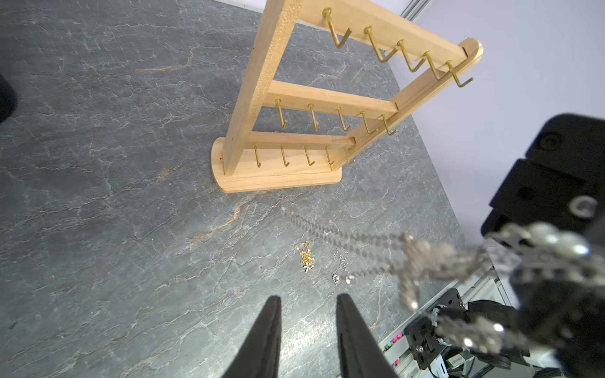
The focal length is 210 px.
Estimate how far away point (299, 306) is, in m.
0.33
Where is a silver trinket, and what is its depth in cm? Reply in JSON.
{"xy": [340, 271], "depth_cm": 38.6}
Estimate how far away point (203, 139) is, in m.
0.35
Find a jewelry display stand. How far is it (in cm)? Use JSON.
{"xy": [330, 98], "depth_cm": 24.5}
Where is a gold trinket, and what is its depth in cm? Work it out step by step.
Position in the image: (306, 255)
Edge pixels: (301, 243), (312, 269)
Size in pixels = sqrt((312 - 301)^2 + (269 - 243)^2) = 28 px
True size: about 4.6 cm
Depth = focal length * true size / size in pixels = 210 * 4.6 / 28 = 34.5 cm
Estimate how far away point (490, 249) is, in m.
0.07
